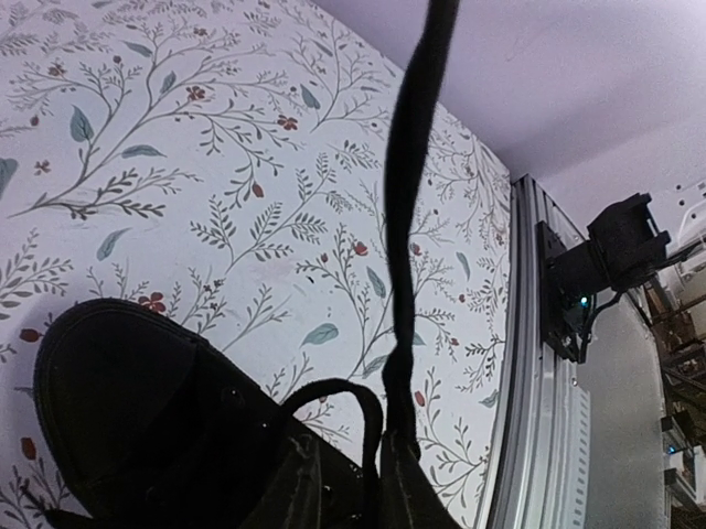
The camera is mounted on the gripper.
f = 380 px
Must the end effector translate rightward to align with the black shoe at column 160, row 432?
Answer: no
Quick one: lateral offset from the jaws to the floral cloth at column 192, row 146? A rough figure will do. Don't use digits.
Answer: four inches to the left
I need the approach-axis distance from the fingertips to the floral cloth at column 192, row 146. A rough figure will do. Don't use digits.
Answer: six inches
